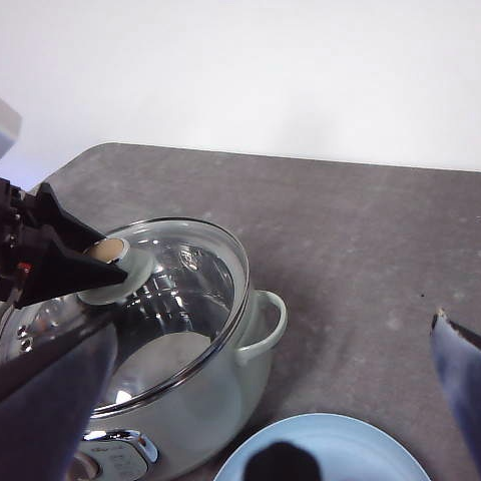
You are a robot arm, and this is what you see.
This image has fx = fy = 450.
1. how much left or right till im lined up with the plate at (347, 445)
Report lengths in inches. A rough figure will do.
right 3 inches
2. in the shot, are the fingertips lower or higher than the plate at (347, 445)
higher
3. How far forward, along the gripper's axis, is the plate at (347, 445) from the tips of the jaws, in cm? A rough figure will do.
20 centimeters
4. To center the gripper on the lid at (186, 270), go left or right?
left
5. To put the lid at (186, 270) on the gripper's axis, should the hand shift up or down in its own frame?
down
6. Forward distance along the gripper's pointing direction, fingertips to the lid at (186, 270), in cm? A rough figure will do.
34 centimeters
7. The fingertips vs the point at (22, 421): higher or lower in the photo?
higher
